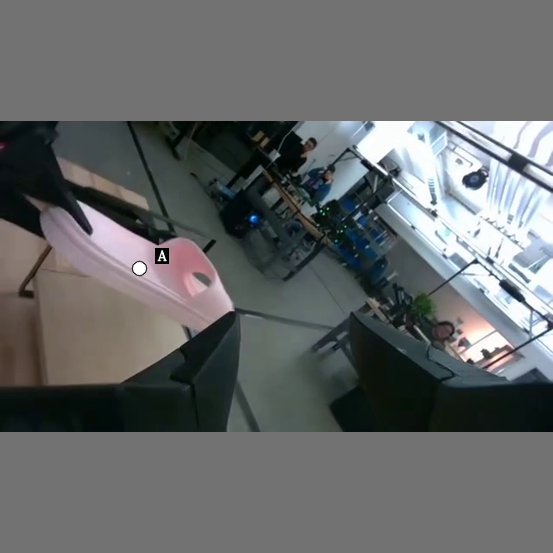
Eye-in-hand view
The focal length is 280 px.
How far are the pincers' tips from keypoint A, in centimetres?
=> 18.2 cm
